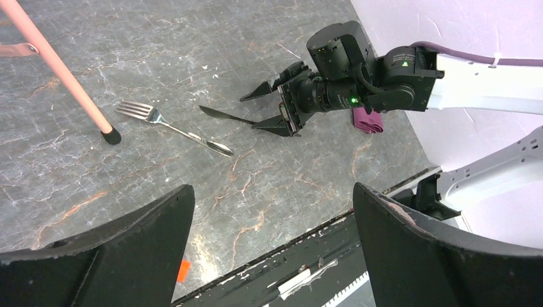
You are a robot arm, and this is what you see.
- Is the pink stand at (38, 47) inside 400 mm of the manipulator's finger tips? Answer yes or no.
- Yes.
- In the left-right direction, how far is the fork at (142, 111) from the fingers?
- 0.199 m left.
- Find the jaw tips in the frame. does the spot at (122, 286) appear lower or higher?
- Lower.
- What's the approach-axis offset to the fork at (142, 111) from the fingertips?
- 0.236 m.
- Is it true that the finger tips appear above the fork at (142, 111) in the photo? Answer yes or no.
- No.
